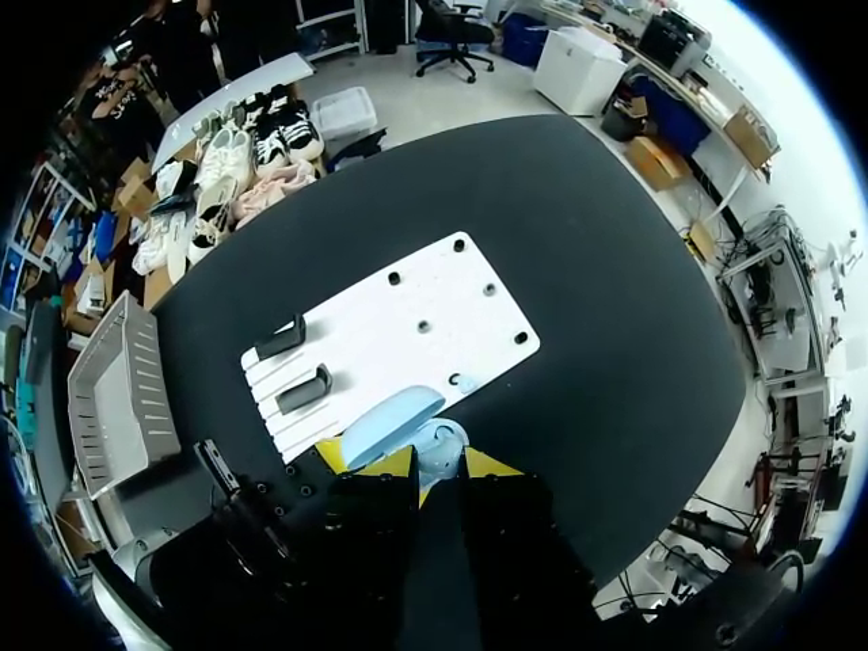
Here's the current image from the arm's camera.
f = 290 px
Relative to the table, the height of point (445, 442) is 16 cm.
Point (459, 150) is 0 cm above the table.
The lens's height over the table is 29 cm.
